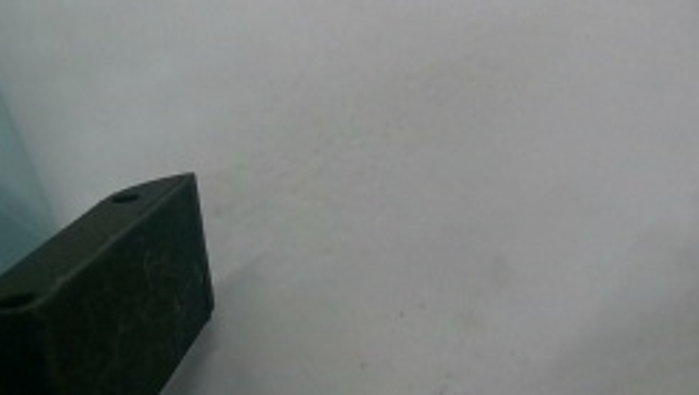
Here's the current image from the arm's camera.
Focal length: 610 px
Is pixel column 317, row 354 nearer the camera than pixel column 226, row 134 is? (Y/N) Y
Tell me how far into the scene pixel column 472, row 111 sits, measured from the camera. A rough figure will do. Approx. 12 cm
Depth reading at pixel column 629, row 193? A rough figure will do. Approx. 11 cm
